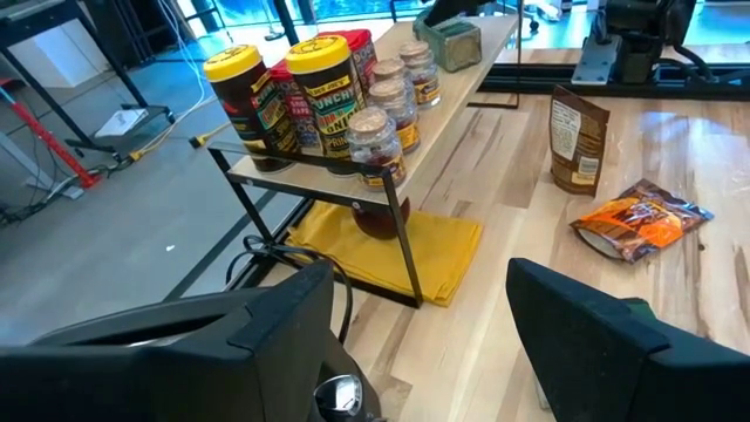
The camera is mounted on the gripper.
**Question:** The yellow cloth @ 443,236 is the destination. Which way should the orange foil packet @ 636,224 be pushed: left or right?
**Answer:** left

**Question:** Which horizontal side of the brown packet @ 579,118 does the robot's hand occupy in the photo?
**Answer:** left

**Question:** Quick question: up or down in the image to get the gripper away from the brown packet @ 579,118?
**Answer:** down

